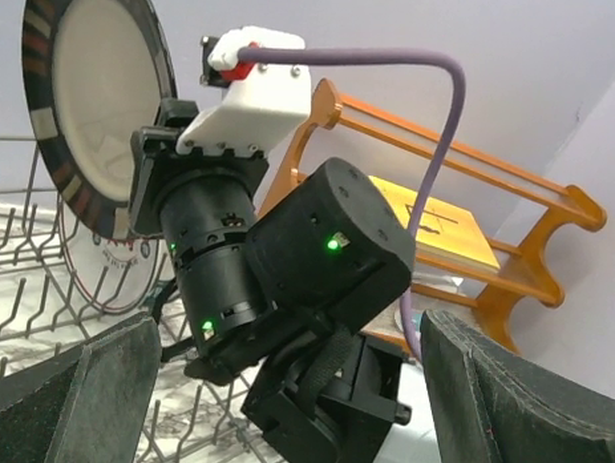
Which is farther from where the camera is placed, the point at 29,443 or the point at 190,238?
the point at 190,238

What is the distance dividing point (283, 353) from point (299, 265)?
0.061m

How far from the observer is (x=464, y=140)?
2.959ft

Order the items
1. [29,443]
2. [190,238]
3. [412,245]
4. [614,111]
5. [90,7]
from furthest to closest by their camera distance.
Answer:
[614,111] > [90,7] > [190,238] > [412,245] > [29,443]

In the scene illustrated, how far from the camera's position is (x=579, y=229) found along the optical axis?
36.57 inches

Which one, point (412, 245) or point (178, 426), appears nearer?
point (412, 245)

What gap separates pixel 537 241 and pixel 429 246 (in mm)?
259

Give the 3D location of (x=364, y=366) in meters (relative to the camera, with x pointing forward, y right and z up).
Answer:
(0.287, 0.032, -0.075)

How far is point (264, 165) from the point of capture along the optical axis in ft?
1.092

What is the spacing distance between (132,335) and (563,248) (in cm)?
97.4

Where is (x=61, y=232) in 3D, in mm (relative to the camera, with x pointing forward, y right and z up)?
(611, -288, -1)

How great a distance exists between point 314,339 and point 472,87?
0.695m

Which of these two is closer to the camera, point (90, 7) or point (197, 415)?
point (90, 7)

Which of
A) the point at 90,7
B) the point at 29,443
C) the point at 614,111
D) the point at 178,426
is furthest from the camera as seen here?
the point at 614,111

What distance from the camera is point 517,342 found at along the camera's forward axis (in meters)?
1.000

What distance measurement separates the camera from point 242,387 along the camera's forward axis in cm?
62.2

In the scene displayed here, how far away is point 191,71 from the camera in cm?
68.6

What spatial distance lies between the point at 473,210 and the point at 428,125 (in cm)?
23.7

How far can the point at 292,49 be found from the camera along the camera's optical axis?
0.807 ft

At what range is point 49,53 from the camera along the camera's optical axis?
1.457 ft

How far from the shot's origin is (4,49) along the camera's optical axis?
604 millimetres

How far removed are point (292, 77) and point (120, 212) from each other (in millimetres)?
225

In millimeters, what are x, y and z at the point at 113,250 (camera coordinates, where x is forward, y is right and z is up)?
(575, -214, -21)
